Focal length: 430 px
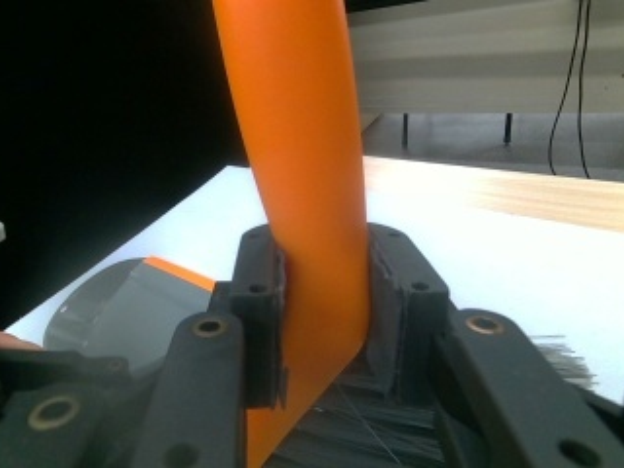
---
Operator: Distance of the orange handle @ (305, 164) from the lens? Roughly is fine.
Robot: 8 cm
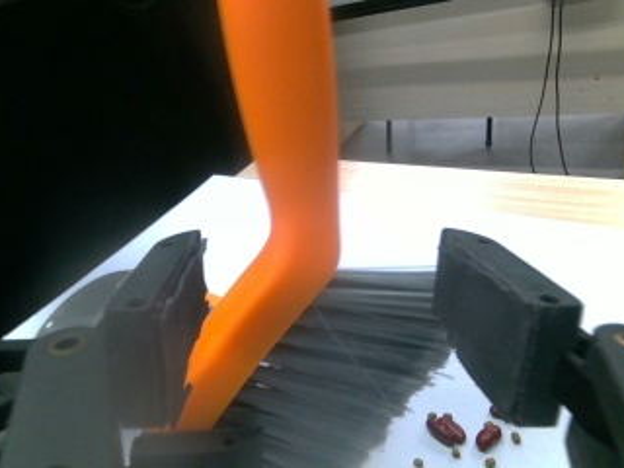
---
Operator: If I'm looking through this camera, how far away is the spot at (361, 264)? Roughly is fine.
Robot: 38 cm
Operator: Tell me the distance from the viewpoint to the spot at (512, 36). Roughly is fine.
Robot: 125 cm
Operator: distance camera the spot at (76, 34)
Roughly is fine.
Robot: 98 cm
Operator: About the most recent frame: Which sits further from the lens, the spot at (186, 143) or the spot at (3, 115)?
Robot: The spot at (186, 143)
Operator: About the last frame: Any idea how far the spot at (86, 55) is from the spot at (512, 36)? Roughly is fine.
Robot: 116 cm
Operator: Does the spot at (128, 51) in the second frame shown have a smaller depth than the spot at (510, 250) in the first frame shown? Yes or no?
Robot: No
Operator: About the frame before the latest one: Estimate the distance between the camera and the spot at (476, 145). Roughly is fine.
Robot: 179 cm
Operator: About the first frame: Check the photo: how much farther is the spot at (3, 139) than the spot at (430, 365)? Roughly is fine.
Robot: 66 cm
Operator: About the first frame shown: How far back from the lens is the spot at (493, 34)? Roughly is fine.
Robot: 128 cm
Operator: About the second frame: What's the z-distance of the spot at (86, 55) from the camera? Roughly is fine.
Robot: 99 cm
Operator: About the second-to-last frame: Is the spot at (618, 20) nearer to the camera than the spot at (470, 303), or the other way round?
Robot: The spot at (470, 303)
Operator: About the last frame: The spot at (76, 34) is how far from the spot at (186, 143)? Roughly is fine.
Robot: 39 cm
